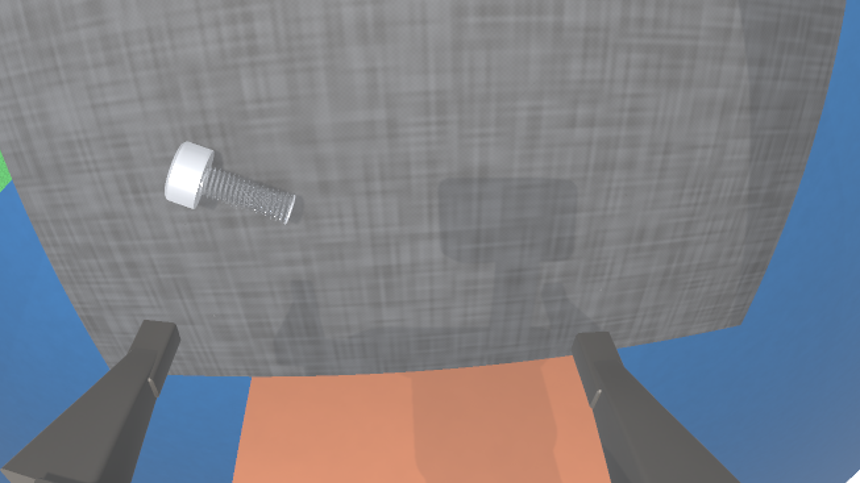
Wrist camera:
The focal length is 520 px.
**so is the bolt near x=203, y=180 left of the tool tip or what
(A) No
(B) Yes**
(B) Yes

**so is the surface at x=343, y=330 left of the tool tip or what
(A) Yes
(B) No**
(A) Yes

**so is the surface at x=755, y=3 left of the tool tip or what
(A) Yes
(B) No**
(B) No

**How far forward of the tool tip is the bolt near x=203, y=180, along the tool axis?
(A) 12cm
(B) 7cm
(C) 4cm**
(A) 12cm

